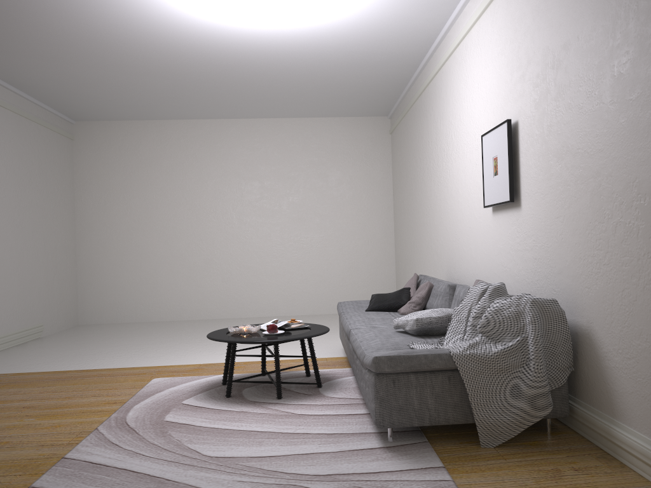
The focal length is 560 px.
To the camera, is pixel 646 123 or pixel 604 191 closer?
pixel 646 123

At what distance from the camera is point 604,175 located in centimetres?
279

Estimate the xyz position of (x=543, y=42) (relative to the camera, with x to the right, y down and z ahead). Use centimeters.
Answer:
(119, -123, 342)

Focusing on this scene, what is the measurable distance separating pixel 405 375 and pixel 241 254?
6431 mm

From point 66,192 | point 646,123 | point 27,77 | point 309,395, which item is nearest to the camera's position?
point 646,123

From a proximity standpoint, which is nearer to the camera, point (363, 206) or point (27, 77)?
point (27, 77)

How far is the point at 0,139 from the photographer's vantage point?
6736 millimetres

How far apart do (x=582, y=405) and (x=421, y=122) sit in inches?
178

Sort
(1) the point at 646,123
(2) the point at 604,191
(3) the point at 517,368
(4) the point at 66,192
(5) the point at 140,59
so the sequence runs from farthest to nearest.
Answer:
(4) the point at 66,192 > (5) the point at 140,59 > (3) the point at 517,368 > (2) the point at 604,191 > (1) the point at 646,123

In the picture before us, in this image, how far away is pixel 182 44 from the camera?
18.9 ft

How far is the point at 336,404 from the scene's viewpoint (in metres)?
3.81

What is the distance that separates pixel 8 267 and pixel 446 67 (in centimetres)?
563

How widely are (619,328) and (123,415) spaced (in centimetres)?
306

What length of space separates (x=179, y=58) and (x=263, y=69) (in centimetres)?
97

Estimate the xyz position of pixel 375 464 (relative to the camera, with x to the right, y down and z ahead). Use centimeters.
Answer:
(13, 107, 274)

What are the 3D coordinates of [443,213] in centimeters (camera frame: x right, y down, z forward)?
(102, -33, 600)

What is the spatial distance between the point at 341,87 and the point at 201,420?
203 inches

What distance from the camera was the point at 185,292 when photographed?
901 centimetres

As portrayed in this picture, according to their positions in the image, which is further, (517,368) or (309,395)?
(309,395)

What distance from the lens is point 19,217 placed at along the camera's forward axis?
23.4 ft

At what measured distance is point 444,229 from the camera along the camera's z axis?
597cm

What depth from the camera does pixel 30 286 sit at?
7.35 meters

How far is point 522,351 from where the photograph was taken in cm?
300
